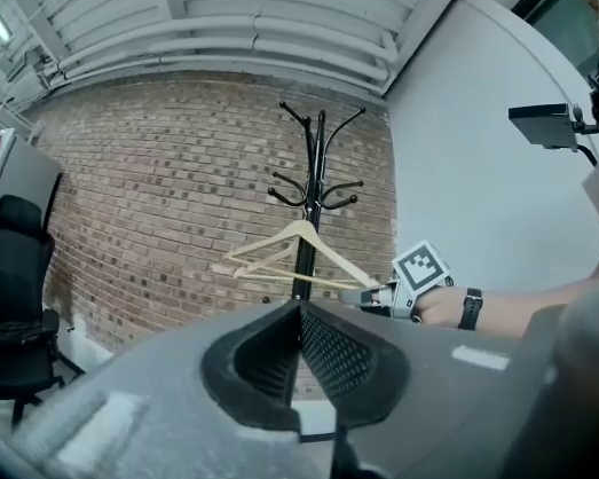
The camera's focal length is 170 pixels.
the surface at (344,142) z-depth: 100 centimetres
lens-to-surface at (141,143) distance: 76 centimetres
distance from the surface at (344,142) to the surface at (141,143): 134 centimetres
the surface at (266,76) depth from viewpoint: 96 centimetres
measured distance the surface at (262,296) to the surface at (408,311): 73 centimetres
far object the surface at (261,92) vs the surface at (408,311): the surface at (261,92)
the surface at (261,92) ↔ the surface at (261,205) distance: 85 centimetres
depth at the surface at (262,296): 84 centimetres
